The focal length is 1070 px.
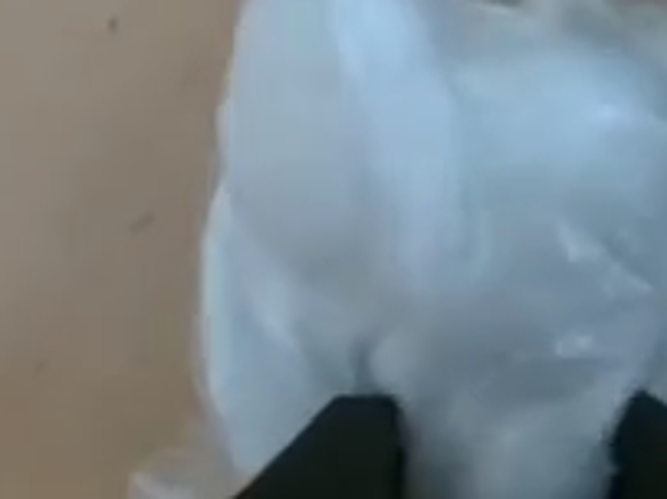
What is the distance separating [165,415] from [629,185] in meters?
0.053

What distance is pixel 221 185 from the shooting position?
10.7cm

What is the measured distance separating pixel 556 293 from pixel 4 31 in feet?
0.203

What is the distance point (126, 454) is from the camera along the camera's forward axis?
0.372 feet

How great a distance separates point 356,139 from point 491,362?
2.4 cm

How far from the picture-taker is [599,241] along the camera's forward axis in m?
0.097

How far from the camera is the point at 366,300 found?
9.9cm

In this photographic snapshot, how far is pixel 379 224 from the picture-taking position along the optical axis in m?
0.098

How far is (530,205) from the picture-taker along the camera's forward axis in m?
0.096

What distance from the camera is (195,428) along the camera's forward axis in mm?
113

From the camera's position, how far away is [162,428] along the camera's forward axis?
11.3 centimetres

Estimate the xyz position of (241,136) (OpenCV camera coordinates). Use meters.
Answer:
(-0.009, -0.011, 0.103)

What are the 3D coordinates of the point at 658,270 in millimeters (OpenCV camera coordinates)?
(30, 2, 98)

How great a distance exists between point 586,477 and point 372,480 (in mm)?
21

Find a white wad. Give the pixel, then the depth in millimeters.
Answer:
[471,195], 97 millimeters
